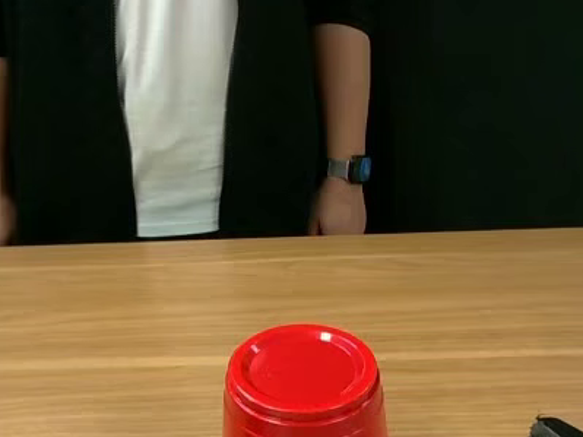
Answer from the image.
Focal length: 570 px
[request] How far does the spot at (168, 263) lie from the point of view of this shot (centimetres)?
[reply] 58.5 centimetres
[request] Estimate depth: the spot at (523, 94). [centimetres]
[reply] 86.3 centimetres
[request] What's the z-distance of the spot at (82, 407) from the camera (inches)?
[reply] 14.9 inches
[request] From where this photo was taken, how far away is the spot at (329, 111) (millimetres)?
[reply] 702 millimetres
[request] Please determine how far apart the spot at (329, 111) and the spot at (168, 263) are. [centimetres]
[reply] 27.4 centimetres
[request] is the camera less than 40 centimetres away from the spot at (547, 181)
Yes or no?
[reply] No
